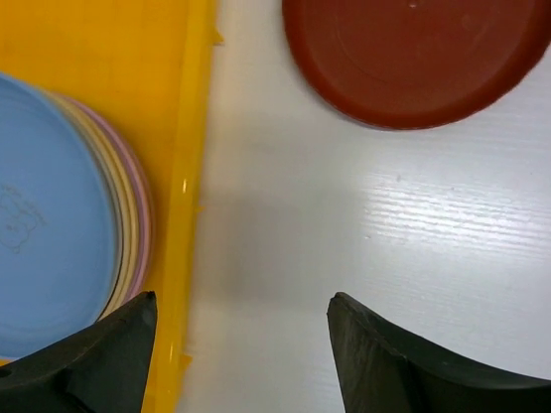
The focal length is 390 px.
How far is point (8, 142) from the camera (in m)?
0.265
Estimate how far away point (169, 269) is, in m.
0.257
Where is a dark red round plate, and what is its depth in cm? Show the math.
Location: (397, 64)
Endpoints: (297, 64), (535, 64)
Size in pixels = 535 - 297 = 238 px
Physical size ≈ 15.0 cm
Distance = focal length · physical size / size in pixels = 390 · 15.0 / 238 = 24.6 cm
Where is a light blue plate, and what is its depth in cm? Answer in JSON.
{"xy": [20, 223], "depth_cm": 28.1}
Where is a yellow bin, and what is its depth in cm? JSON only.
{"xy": [133, 59], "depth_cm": 30.4}
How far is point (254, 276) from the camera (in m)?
0.308
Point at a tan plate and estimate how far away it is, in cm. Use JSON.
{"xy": [84, 124], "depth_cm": 24.0}
